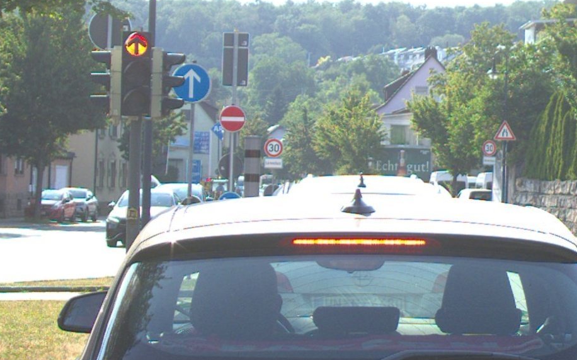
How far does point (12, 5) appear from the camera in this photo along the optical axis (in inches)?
708

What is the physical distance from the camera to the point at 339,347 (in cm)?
543

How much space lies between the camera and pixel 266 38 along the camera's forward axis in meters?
50.4

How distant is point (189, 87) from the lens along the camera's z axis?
1283 inches

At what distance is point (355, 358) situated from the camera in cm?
530

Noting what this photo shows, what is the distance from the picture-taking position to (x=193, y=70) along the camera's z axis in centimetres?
3247

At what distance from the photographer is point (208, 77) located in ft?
108

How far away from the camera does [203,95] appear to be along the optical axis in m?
32.9
